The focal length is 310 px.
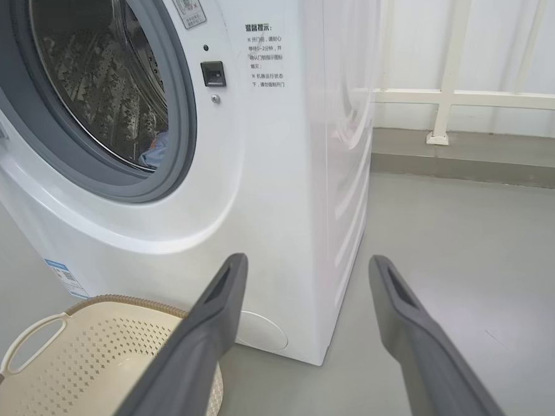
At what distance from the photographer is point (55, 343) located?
0.472 meters

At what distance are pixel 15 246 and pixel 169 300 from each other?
2.361 ft

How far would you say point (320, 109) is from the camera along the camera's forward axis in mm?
278

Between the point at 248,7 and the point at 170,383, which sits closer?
the point at 170,383

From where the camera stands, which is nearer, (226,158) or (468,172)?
(226,158)

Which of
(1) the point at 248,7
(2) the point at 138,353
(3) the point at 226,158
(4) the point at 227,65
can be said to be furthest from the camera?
(2) the point at 138,353

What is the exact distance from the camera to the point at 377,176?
39.06 inches

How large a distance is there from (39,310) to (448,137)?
1.266 metres

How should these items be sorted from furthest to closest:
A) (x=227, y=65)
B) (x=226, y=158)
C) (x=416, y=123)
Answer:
(x=416, y=123)
(x=226, y=158)
(x=227, y=65)

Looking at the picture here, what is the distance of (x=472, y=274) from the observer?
61.4 centimetres

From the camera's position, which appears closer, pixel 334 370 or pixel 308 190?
pixel 308 190

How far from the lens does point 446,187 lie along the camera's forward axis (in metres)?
0.891

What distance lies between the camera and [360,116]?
18.28 inches

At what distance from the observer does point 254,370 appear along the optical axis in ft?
1.672

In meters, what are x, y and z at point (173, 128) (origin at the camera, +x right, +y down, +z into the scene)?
(-0.109, -0.084, 0.331)

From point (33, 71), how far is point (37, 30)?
56 mm

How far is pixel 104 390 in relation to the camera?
0.519 meters

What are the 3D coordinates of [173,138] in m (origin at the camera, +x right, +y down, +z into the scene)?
(-0.112, -0.075, 0.339)

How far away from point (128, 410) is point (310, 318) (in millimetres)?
376

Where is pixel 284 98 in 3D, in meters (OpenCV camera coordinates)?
(0.006, -0.089, 0.251)

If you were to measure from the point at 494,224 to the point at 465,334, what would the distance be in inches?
14.33

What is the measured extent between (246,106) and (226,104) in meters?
0.036

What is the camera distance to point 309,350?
45.6cm
